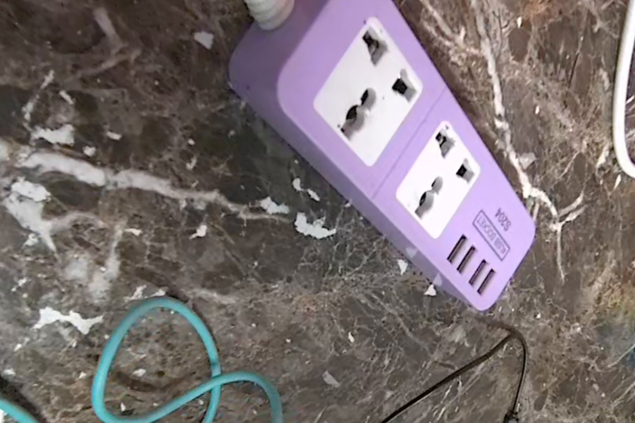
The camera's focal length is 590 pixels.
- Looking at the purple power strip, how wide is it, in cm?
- 5.3 centimetres
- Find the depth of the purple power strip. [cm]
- 18.6 centimetres
